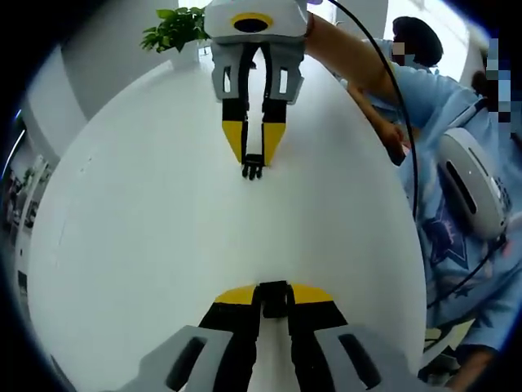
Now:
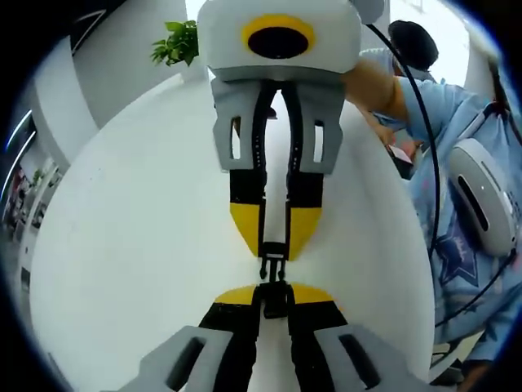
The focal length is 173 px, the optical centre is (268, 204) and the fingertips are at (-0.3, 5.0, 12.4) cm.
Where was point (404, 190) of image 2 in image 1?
[395, 174]
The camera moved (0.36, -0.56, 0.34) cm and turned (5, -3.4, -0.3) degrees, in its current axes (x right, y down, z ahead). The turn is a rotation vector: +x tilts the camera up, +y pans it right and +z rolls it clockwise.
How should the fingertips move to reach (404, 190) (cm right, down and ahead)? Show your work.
In image 1: (395, 174)
Lens distortion: too large to triangulate
Depth by eye ≈ 16.8 cm
Right of the camera ≈ 17.2 cm
Down from the camera ≈ -1.7 cm
From the fingertips = (right, down, depth) - fingertips = (17.2, -1.7, 16.8) - (-0.3, 5.0, 12.4) = (17.5, -6.7, 4.4) cm
Would the fingertips close on that exact spot? no
